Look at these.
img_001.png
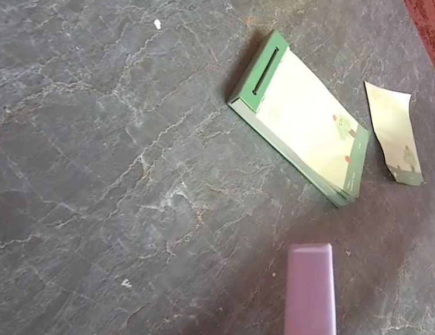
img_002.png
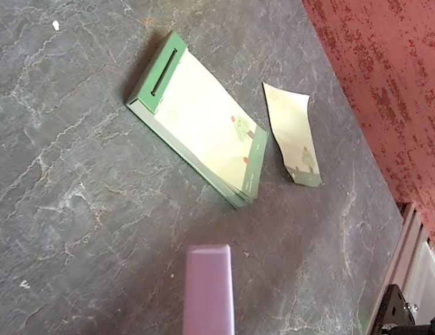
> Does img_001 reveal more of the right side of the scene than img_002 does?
No
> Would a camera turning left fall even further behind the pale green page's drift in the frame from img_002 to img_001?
Yes
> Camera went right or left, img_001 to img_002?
Right
